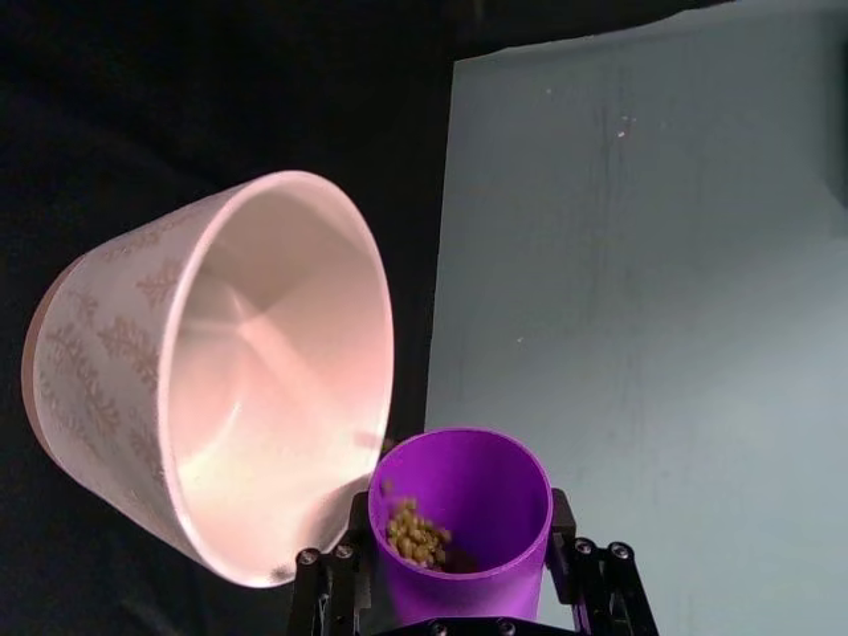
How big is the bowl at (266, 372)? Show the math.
True size ≈ 12.0 cm
Edge pixels: (129, 517), (336, 187)
Size in pixels = √((336 − 129)² + (517 − 187)²) = 390 px
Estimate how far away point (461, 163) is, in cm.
85.8
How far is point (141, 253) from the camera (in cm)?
14.0
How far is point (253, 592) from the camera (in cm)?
27.4
